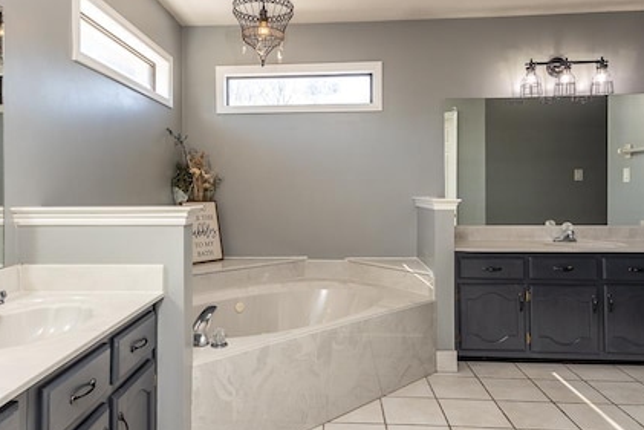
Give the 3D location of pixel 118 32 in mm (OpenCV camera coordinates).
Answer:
(-1216, -1090, 2784)

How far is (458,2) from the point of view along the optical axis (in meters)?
3.54

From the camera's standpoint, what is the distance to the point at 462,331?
348 cm

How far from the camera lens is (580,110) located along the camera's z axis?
12.7ft

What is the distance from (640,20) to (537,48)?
789mm

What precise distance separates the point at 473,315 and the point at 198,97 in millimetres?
2713

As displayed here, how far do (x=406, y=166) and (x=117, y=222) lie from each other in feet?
8.55

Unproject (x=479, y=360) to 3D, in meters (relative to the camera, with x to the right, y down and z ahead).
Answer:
(1.12, 1.03, 3.60)

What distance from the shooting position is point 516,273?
11.3 ft

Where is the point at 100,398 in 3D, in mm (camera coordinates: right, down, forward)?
(-656, 538, 1435)

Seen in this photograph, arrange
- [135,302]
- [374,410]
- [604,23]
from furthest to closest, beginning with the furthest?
[604,23], [374,410], [135,302]

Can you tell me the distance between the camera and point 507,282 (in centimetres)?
344

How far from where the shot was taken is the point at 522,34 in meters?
3.86

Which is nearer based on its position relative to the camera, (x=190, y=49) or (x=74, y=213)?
(x=74, y=213)

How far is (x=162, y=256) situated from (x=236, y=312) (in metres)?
1.50

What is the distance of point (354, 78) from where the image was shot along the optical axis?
13.0 feet

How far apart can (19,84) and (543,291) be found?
332cm

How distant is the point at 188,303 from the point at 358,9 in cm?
266

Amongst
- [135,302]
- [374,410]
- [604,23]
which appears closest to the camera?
[135,302]

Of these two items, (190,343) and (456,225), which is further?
(456,225)

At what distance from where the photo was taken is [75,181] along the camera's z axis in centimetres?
230

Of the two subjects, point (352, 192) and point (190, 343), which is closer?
point (190, 343)

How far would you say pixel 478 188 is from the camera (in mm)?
3914
